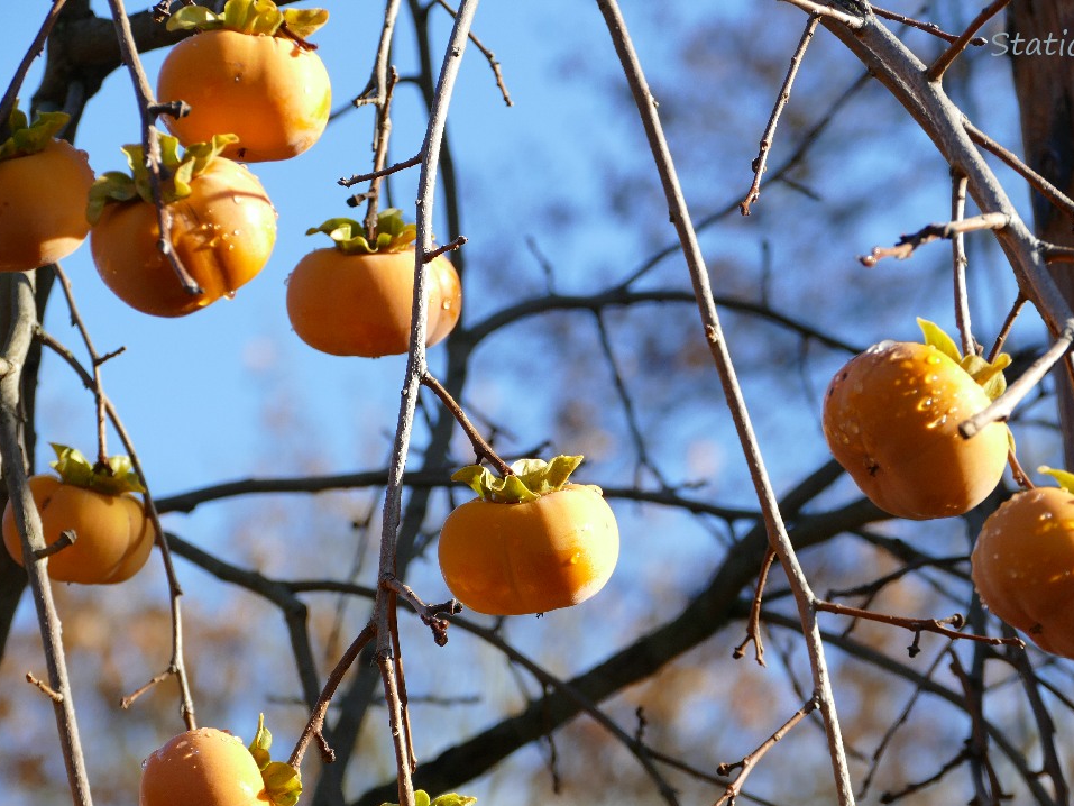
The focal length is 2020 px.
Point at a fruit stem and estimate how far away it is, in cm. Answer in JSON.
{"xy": [467, 427], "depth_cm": 75.4}
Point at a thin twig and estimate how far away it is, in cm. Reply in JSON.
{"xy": [918, 625], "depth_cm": 78.1}
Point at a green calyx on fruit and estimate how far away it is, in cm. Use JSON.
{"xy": [168, 170], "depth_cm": 78.1}
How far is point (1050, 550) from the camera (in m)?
0.705
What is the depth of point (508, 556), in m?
0.793
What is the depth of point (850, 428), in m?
0.752
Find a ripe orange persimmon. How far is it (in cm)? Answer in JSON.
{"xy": [917, 427], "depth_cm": 73.1}
